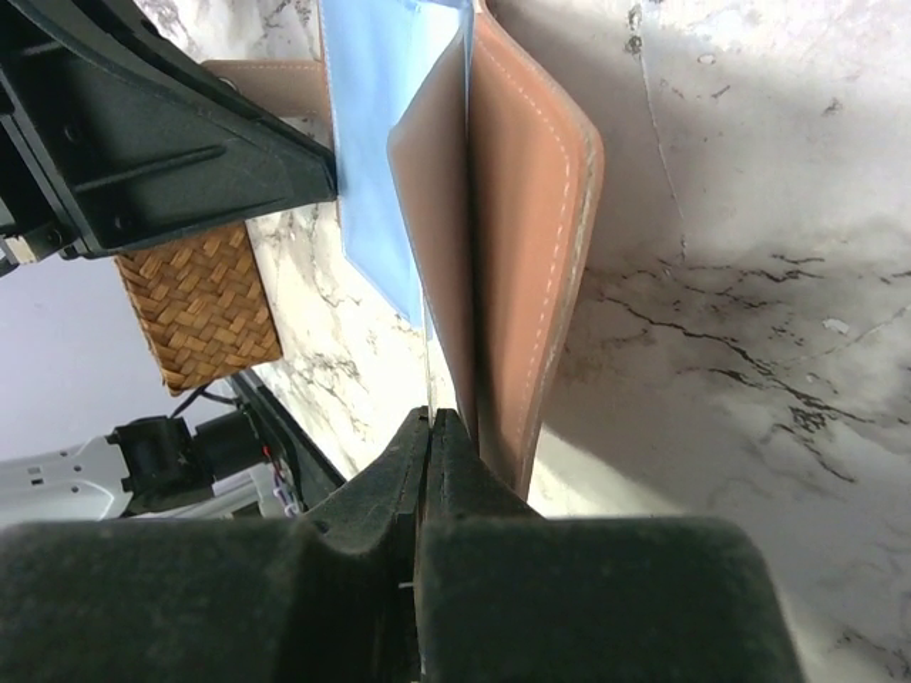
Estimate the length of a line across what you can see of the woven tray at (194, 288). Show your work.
Actual size: about 7.9 cm
Edges: (141, 327), (261, 287)
Size in the image = sqrt((261 - 141)^2 + (327 - 287)^2) = 126 px
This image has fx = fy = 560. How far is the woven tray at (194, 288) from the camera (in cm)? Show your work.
Distance from the camera = focal length * actual size / size in the image = 560 * 7.9 / 126 = 35.1 cm
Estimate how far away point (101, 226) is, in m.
0.185
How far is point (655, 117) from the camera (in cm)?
9.9
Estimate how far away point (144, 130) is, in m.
0.177
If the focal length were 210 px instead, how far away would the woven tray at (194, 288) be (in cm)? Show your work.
Distance from the camera = focal length * actual size / size in the image = 210 * 7.9 / 126 = 13.2 cm
